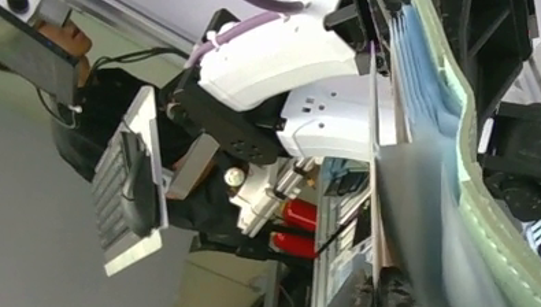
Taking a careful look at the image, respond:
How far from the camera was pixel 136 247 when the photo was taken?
81.2cm

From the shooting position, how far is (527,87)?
74.0 cm

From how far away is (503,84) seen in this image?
22.4 cm

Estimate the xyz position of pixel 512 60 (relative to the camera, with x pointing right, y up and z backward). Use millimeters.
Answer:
(98, 38, -230)

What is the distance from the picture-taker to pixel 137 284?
238.4 centimetres

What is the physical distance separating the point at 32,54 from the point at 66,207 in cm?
183.6

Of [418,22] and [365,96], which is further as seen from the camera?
[365,96]

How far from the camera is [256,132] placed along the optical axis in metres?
0.557

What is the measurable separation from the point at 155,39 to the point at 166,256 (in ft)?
5.949

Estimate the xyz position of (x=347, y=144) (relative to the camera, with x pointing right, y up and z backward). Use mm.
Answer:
(71, 8, -540)

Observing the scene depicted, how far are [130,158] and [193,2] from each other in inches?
8.53

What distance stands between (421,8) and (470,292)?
101 mm

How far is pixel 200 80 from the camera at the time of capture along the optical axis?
1.743ft

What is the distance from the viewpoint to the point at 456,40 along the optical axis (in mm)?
193

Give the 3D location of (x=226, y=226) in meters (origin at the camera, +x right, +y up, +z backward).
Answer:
(-0.113, -0.204, -1.677)

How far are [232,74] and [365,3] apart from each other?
0.830 ft

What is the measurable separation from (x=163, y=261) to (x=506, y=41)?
237.0 centimetres

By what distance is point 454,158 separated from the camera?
0.467 ft

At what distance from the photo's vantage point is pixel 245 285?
10.857 feet
